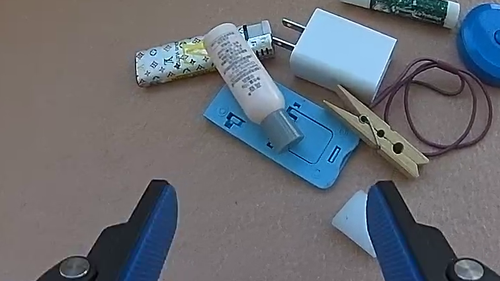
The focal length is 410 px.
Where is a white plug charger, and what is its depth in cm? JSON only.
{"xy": [344, 48], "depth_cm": 20.4}
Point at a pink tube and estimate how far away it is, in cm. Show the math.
Pixel: (248, 80)
Edge pixels: (213, 28), (290, 145)
Size in pixels = √((290 − 213)² + (145 − 28)²) = 140 px
Physical size ≈ 7.2 cm
Distance from the camera = focal length × physical size / size in pixels = 410 × 7.2 / 140 = 21.1 cm
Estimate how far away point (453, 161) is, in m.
0.193
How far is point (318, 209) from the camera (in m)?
0.195
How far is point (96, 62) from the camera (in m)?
0.250
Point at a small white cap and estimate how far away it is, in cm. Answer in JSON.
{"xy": [350, 213], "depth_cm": 18.1}
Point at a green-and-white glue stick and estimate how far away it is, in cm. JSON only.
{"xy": [400, 0], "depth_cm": 22.1}
